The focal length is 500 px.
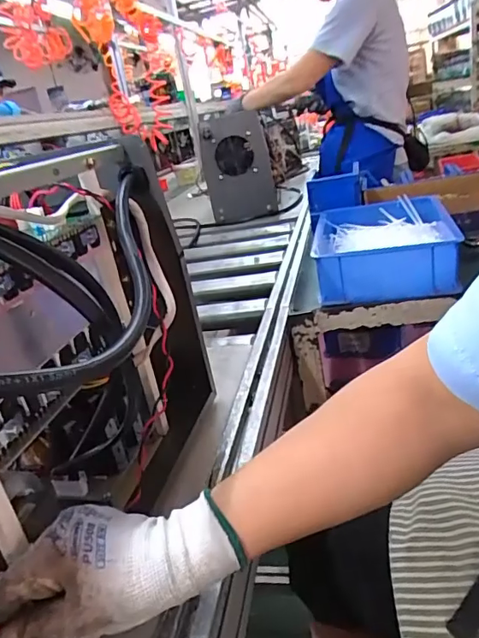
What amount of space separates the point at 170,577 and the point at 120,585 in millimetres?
29

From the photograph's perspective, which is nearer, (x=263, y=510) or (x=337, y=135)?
(x=263, y=510)

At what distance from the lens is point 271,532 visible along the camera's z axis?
31.5cm

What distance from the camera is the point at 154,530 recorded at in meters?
0.319

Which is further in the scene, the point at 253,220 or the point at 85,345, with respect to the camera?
the point at 253,220

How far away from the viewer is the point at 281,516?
1.032ft

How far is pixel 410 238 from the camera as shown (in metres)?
0.867

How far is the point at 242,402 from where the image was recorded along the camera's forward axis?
22.62 inches

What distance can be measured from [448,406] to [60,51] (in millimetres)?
2579

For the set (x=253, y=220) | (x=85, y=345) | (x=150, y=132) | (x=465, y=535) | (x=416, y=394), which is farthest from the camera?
(x=150, y=132)

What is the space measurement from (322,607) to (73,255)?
0.498 metres

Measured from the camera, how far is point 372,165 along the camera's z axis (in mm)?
1519

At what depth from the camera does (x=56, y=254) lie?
0.342 m

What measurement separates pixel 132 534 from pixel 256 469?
89 mm

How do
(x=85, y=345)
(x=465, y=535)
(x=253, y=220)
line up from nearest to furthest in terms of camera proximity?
(x=85, y=345), (x=465, y=535), (x=253, y=220)

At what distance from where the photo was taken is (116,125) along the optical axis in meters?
1.867

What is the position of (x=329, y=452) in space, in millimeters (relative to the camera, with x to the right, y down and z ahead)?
(58, 86, 319)

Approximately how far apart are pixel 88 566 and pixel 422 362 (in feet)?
0.802

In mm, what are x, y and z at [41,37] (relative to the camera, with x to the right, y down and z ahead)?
(-884, -1259, 2213)

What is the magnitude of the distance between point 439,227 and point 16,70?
230.4cm

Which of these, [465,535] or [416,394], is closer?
[416,394]

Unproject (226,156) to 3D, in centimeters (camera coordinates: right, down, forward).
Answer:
(-4.0, -49.2, 150.4)

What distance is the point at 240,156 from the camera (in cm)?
150.7
